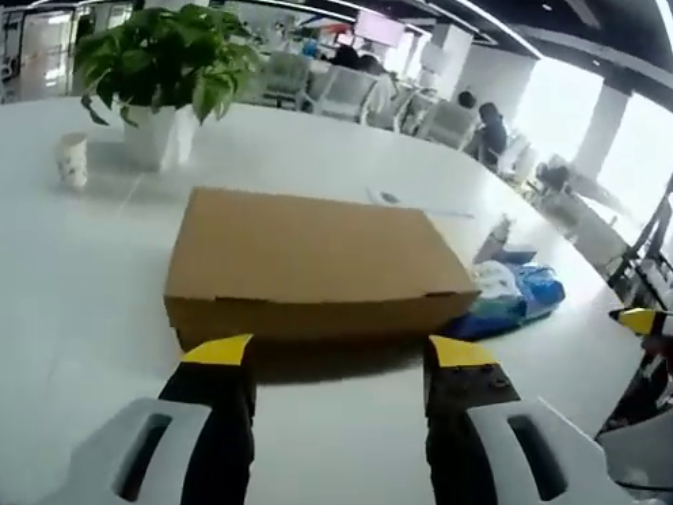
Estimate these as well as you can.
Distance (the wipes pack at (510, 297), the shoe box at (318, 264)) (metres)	0.265
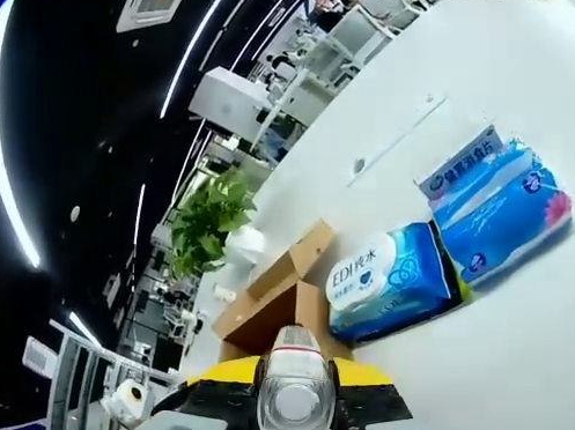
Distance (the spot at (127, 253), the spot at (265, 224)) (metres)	5.540
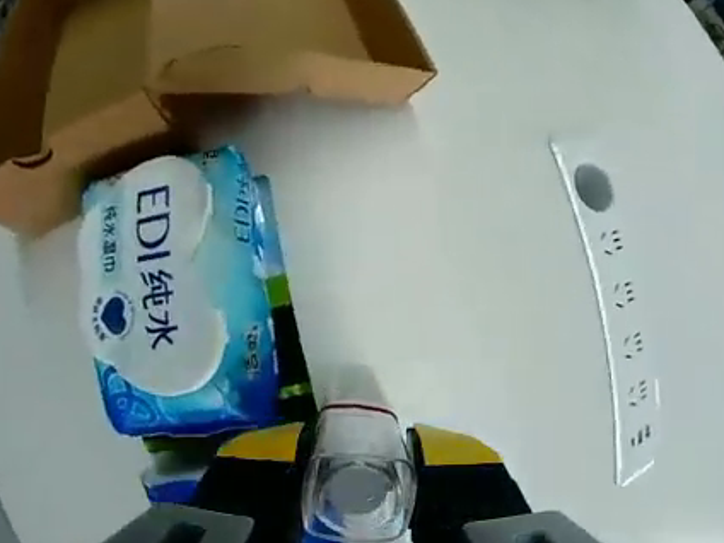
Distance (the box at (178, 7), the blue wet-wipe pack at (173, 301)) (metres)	0.160
